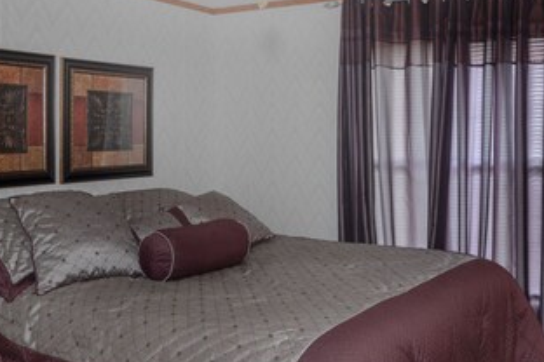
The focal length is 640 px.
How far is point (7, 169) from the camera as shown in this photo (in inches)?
131

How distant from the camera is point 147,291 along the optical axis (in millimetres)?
2547

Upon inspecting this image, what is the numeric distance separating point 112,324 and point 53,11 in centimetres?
203

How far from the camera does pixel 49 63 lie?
351 centimetres

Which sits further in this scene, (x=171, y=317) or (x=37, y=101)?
(x=37, y=101)

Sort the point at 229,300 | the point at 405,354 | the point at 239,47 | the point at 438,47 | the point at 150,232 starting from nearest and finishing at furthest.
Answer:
the point at 405,354 < the point at 229,300 < the point at 150,232 < the point at 438,47 < the point at 239,47

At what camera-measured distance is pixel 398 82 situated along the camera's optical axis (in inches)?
149

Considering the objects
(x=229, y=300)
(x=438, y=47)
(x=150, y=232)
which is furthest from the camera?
(x=438, y=47)

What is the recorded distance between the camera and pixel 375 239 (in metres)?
3.87

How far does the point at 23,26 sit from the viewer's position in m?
3.39

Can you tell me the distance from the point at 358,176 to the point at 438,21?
103 cm

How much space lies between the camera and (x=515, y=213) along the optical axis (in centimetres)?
341

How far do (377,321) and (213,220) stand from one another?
137cm

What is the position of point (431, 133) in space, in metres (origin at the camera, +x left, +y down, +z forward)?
(-0.93, -0.28, 3.65)

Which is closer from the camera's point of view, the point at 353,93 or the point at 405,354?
the point at 405,354

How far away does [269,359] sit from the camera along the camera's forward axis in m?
1.85

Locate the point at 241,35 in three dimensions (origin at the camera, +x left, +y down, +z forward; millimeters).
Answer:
(215, -1042, 4536)

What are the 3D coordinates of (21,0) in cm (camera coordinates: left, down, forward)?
(130, -95, 338)

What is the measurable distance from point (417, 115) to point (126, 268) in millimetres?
1921

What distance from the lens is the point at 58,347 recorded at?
7.63ft

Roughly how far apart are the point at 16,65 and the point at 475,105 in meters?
2.47

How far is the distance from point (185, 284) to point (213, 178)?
81.1 inches

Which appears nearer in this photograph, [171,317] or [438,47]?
[171,317]
